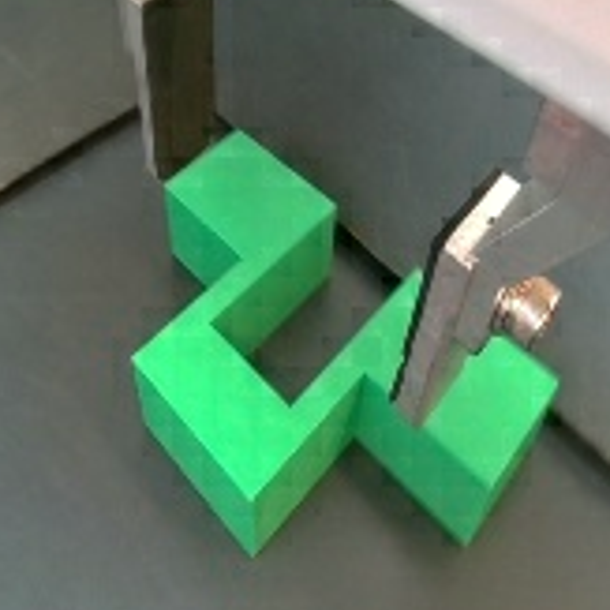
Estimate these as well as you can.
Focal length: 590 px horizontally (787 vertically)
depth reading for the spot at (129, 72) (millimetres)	324
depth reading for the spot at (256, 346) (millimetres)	246
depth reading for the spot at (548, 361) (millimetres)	231
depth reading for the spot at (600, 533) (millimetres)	211
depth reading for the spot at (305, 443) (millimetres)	189
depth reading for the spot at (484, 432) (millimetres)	194
